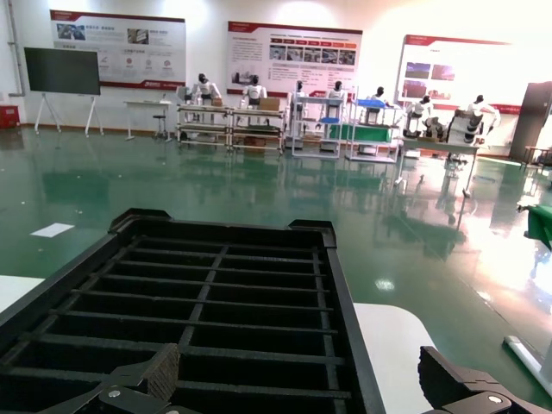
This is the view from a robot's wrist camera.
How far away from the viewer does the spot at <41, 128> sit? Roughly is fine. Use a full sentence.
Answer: The spot at <41, 128> is at a depth of 644 cm.
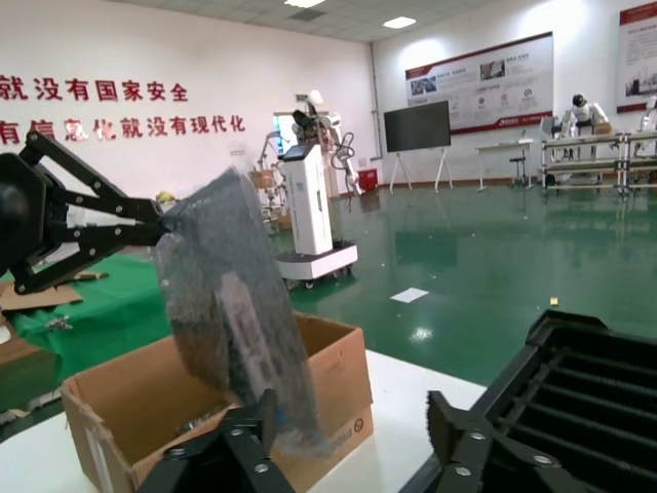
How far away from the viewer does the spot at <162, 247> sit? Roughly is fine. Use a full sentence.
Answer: The spot at <162, 247> is at a depth of 30 cm.
